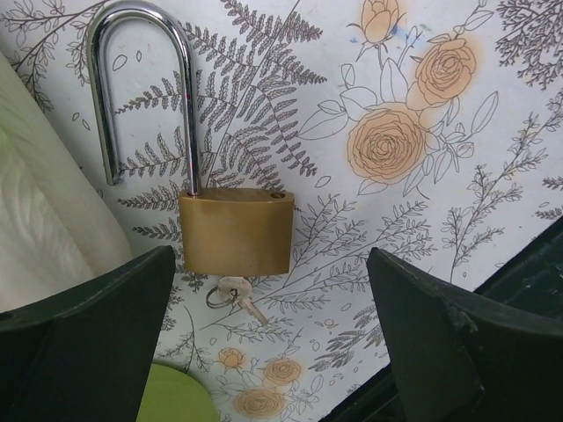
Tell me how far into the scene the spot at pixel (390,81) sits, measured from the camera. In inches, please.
The spot at pixel (390,81) has a depth from the camera of 6.2 inches.
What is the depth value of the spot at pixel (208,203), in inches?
The depth of the spot at pixel (208,203) is 6.5 inches.
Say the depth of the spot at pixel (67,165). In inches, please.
The spot at pixel (67,165) appears at a camera distance of 5.6 inches.
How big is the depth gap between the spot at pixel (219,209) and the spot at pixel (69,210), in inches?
The spot at pixel (219,209) is farther from the camera than the spot at pixel (69,210) by 1.2 inches.
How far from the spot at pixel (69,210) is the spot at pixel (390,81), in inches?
The spot at pixel (390,81) and the spot at pixel (69,210) are 5.8 inches apart.
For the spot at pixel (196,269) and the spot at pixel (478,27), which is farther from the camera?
Between the spot at pixel (196,269) and the spot at pixel (478,27), the object deeper in the scene is the spot at pixel (196,269).
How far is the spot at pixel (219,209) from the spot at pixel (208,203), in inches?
The straight-line distance between the spot at pixel (219,209) and the spot at pixel (208,203) is 0.2 inches.
